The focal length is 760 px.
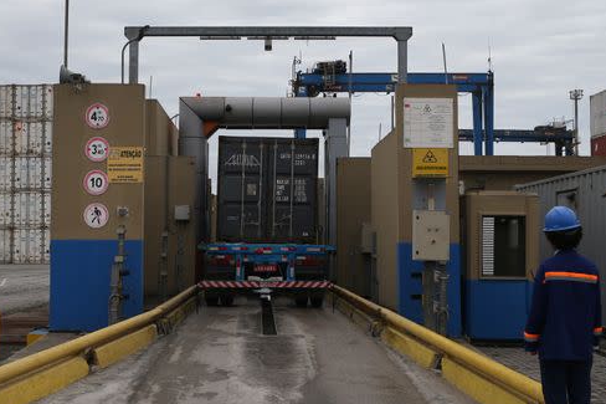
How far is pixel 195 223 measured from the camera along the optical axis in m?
16.1

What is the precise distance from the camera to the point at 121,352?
9.33m

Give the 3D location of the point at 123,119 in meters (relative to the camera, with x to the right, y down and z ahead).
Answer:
(-2.85, -1.30, 11.83)

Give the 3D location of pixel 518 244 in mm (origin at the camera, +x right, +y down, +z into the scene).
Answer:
(3391, 671, 12412)

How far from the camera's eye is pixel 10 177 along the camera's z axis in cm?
4190

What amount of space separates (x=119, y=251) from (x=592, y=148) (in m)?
30.0

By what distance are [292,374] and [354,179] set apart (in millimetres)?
8830

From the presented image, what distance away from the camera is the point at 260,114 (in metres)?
17.1

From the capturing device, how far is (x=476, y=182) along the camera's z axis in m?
20.8

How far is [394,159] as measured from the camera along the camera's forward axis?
1274 centimetres

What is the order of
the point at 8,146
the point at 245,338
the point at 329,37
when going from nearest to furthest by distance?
the point at 245,338, the point at 329,37, the point at 8,146

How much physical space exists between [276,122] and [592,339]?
1234 cm

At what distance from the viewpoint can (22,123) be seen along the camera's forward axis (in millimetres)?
41723

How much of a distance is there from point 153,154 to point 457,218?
6.08 m

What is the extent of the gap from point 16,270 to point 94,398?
32728 millimetres

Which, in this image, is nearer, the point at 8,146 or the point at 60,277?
the point at 60,277

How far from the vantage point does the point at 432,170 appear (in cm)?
1209

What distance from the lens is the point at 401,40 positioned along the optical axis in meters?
14.7

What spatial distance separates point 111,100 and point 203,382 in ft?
18.2

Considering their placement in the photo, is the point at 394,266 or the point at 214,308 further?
the point at 214,308

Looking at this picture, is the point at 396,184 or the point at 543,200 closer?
the point at 396,184

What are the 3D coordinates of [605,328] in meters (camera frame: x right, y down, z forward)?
(5.04, 2.13, 13.26)

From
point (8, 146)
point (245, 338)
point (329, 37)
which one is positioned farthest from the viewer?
point (8, 146)
